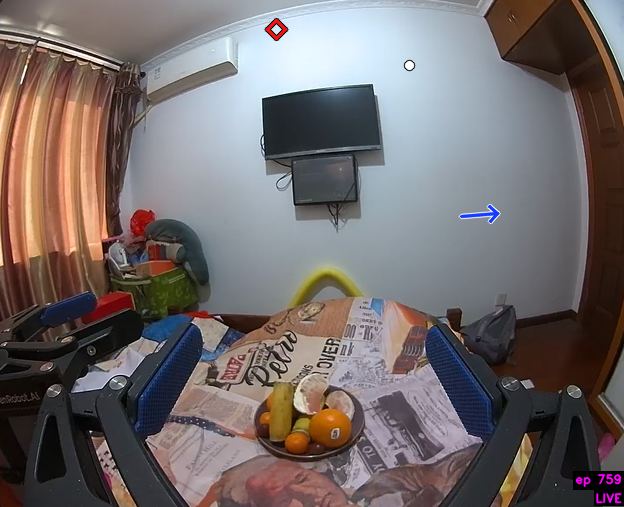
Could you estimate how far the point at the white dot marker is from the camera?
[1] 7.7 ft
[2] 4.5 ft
[2] 4.5 ft
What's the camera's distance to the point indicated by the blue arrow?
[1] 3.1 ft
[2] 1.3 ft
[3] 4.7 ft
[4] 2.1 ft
[3] 4.7 ft
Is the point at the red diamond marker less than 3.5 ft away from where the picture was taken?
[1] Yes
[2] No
[2] No
